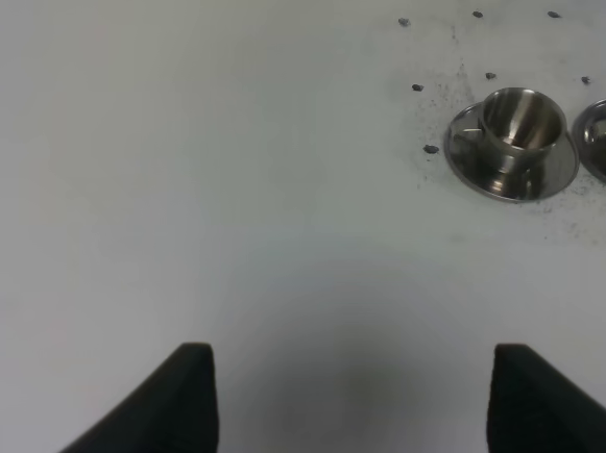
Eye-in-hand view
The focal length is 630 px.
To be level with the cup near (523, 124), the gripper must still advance 34 cm.
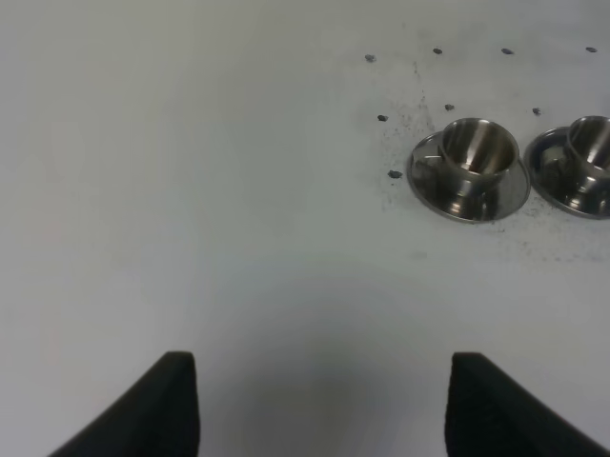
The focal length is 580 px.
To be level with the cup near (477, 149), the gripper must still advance 34 cm.
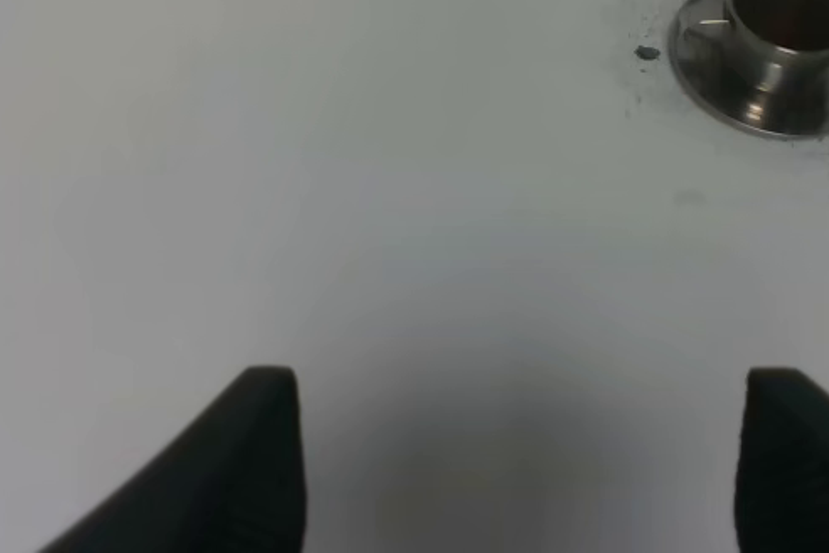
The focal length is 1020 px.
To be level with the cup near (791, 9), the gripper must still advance 33 cm.
